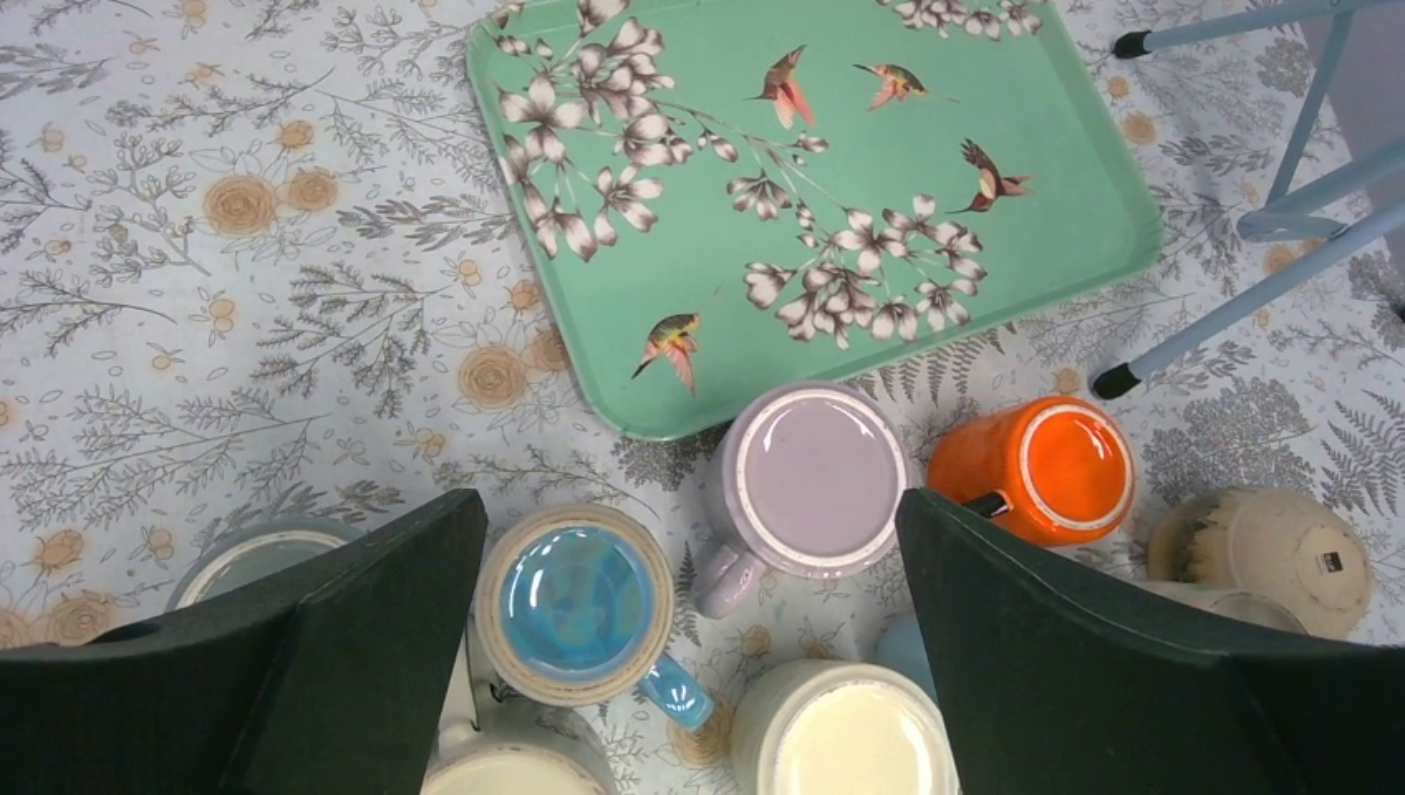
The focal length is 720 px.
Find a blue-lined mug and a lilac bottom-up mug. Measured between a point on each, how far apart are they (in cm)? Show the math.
Blue-lined mug: at (572, 600), depth ≈ 29.6 cm
Lilac bottom-up mug: at (812, 472), depth ≈ 36.3 cm
Difference across the image ≈ 11.9 cm
Depth difference = 36.3 − 29.6 = 6.7 cm
Distance = √(difference across the image² + depth difference²) = √(11.9² + 6.7²) = 13.7 cm
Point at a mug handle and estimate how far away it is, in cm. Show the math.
Location: (729, 575)
Edges: (697, 611), (748, 554)
Size in pixels = √((748 − 697)² + (611 − 554)²) = 76 px
Real size ≈ 3.9 cm
Depth = focal length × real size / size in pixels = 720 × 3.9 / 76 = 36.9 cm
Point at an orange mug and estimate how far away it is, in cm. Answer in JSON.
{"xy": [1031, 462], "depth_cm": 38.7}
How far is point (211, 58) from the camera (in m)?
0.438
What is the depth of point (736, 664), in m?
0.414
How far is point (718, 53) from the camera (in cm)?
50.2
